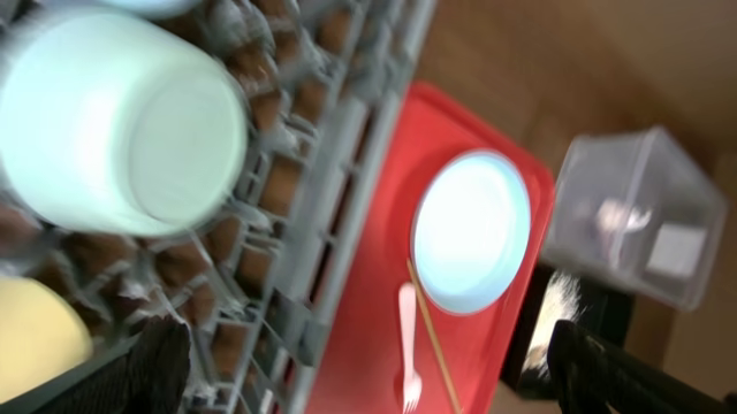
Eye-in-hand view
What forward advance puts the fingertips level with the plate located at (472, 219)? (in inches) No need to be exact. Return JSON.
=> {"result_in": 13}
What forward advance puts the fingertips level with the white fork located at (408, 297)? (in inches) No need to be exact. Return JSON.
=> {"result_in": 10}
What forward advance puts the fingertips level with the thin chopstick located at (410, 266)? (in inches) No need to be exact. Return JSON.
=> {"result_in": 10}
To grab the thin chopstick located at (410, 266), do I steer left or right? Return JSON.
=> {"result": "right"}
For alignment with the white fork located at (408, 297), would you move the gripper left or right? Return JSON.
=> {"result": "right"}
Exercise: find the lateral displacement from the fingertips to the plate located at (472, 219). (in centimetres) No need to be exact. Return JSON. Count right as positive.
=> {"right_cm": 12}
